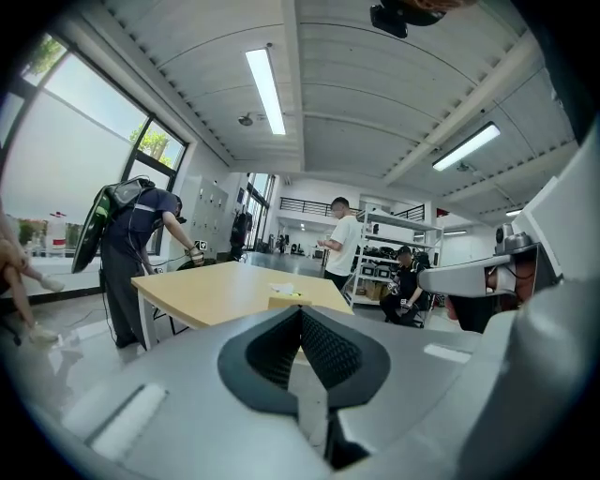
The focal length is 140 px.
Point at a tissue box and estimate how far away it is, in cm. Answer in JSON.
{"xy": [277, 300], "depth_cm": 48.3}
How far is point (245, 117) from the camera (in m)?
1.371
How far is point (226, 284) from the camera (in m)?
0.700
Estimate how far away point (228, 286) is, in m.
0.676
